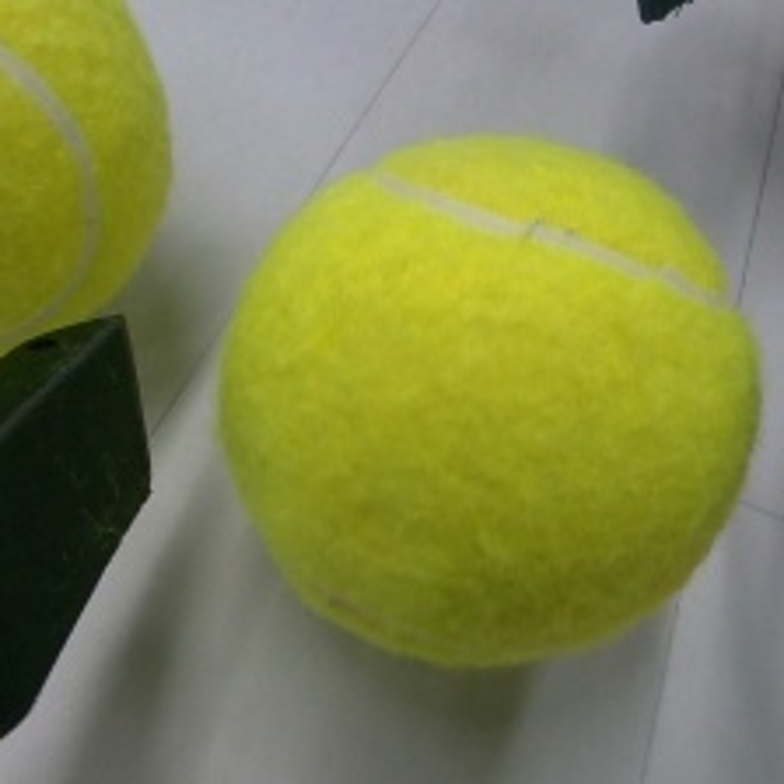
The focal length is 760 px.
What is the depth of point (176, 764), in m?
0.103
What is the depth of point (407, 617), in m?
0.079
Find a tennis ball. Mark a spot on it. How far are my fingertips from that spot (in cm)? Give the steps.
Where the fingertips would meet: pixel (494, 433), depth ≈ 11.2 cm
Tennis ball: pixel (491, 358), depth ≈ 7.0 cm
Ahead = object depth − fingertip depth = 7.0 − 11.2 = -4.2 cm
Right of the fingertips ≈ -0.4 cm
Down from the fingertips ≈ -0.8 cm
Distance = √(ahead² + right² + down²) = √((-4.2)² + (-0.4)² + (-0.8)²) = 4.3 cm
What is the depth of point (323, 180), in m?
0.161
